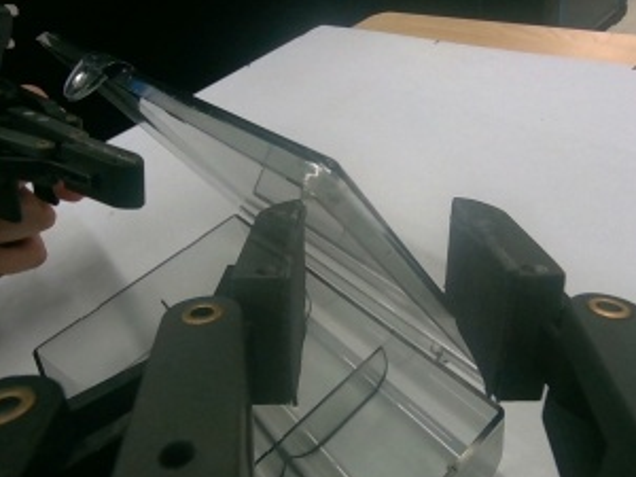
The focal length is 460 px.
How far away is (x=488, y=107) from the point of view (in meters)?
0.364

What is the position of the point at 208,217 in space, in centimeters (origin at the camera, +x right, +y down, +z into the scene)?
(-8.1, -1.6, 35.1)

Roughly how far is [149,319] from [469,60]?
1.200 feet

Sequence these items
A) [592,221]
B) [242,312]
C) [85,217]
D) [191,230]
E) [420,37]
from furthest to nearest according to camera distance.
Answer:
[420,37] → [85,217] → [191,230] → [592,221] → [242,312]

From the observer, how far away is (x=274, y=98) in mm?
480

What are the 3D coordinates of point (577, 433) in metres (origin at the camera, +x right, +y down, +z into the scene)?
(0.037, 0.028, 0.063)

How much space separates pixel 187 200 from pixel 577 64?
343 mm

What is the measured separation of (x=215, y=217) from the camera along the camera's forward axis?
0.349 metres

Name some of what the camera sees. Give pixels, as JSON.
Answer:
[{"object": "lid", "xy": [215, 136]}]

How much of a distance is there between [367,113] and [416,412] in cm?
28.1

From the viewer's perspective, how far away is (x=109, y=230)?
0.373 meters

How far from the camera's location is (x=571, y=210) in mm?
258

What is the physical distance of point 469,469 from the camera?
0.144 meters

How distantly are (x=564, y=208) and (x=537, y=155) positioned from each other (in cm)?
5.7

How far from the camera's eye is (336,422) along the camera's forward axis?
203 millimetres

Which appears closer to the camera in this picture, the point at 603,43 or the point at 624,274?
the point at 624,274

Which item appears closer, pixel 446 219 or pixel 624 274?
pixel 624 274

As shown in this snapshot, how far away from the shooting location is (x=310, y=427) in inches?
7.88
